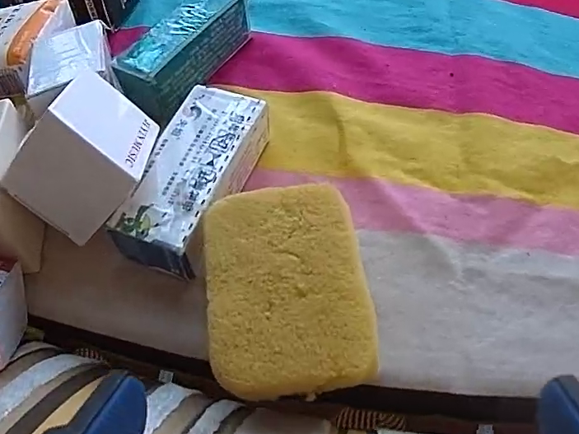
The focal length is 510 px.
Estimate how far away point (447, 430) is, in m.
0.171
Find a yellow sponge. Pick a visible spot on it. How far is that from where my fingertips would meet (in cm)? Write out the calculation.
Where the fingertips would meet: pixel (347, 371), depth ≈ 12.9 cm
Yellow sponge: pixel (287, 286), depth ≈ 14.9 cm
Ahead = object depth - fingertip depth = 14.9 - 12.9 = 2.0 cm
Right of the fingertips ≈ -1.7 cm
Down from the fingertips ≈ -2.0 cm
Straight-line distance = √(ahead² + right² + down²) = √(2.0² + (-1.7)² + (-2.0)²) = 3.3 cm
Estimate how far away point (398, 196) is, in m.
0.200
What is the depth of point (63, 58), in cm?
17.7
